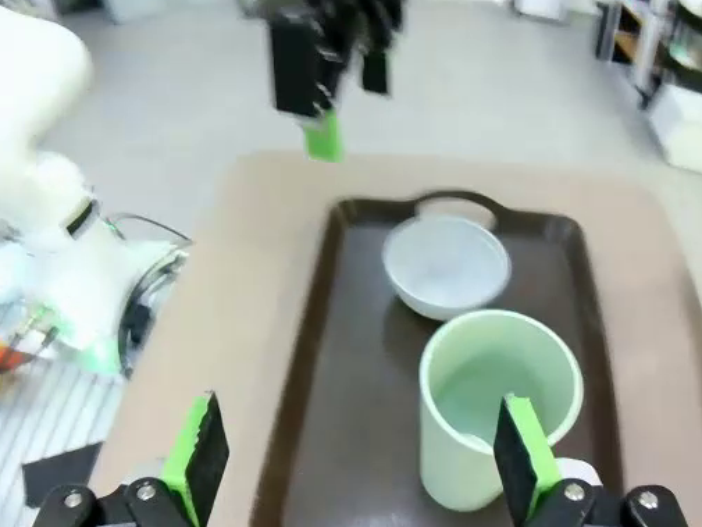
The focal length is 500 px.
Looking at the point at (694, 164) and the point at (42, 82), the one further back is the point at (694, 164).
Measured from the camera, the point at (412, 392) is 0.43 m away.
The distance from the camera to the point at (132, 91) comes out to 2.63 m.
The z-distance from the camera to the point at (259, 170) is 0.66 m.
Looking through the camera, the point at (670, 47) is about 1.95 m away.
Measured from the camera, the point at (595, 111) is 2.30 m away.
